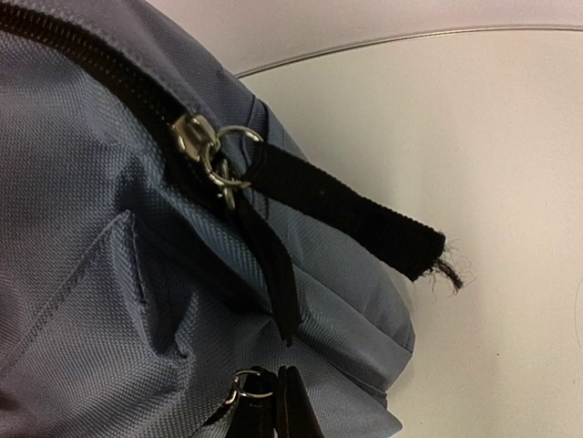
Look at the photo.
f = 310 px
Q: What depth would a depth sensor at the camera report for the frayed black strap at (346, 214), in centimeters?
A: 6.8
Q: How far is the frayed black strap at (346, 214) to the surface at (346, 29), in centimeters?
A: 46.8
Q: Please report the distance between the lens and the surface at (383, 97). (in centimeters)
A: 33.8
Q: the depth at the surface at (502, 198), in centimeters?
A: 22.4
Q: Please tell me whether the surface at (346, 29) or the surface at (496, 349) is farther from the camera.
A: surface at (346, 29)
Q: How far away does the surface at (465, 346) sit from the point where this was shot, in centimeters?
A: 18.9
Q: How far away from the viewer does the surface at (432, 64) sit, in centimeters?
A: 32.9
